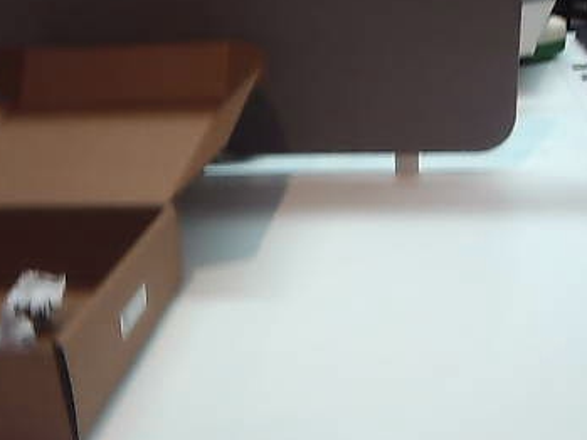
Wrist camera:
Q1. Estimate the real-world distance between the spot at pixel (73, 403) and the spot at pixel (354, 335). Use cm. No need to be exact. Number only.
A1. 17

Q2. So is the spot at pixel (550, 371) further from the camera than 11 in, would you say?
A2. yep

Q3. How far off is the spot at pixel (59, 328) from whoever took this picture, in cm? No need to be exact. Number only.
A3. 51

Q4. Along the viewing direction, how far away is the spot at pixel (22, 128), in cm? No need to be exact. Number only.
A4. 69

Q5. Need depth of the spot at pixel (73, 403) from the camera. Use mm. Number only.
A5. 390

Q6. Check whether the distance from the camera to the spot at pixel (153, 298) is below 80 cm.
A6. yep

